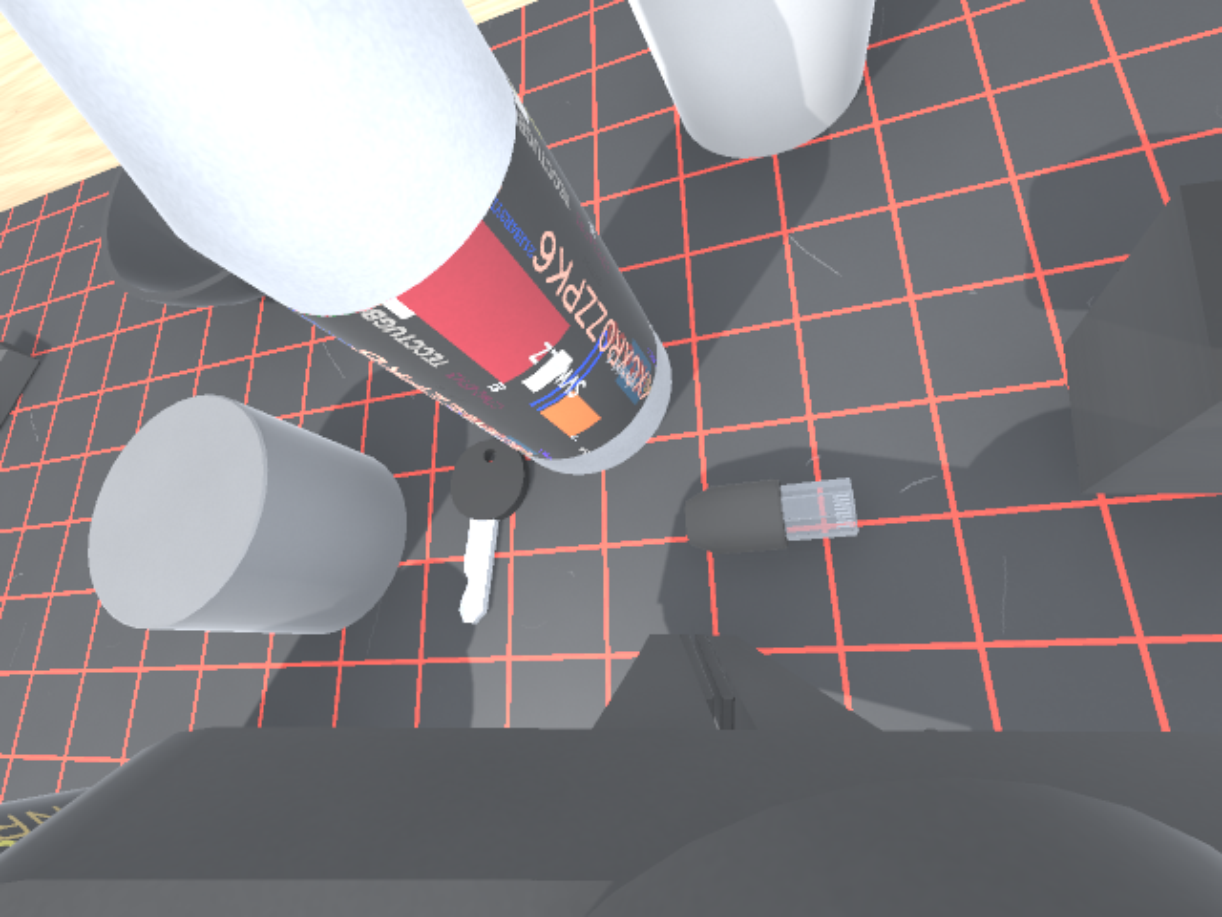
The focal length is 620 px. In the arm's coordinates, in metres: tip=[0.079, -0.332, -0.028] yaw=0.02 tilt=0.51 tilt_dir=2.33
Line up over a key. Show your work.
Key: at (485, 507)
Spot straight below the gripper: (696, 647)
Offset right in the picture: about -0.056 m
Offset up in the picture: about 0.036 m
Picture right, in the arm's axes = (cos(yaw), sin(yaw)) = (cos(0.02), sin(0.02)) = (1.000, 0.020)
Picture up, in the arm's axes = (-sin(yaw), cos(yaw)) = (-0.020, 1.000)
Move = offset right * picture right + offset up * picture up = -0.056 * (1.000, 0.020) + 0.036 * (-0.020, 1.000) = (-0.057, 0.035) m
Goal = tip + move = (0.079, -0.332) + (-0.057, 0.035) = (0.022, -0.297) m
Distance to move = sqrt((-0.057)^2 + 0.035^2) = 0.067 m
Lined up to begin with (within 0.02 m)? 0.067 >= 0.02, so no
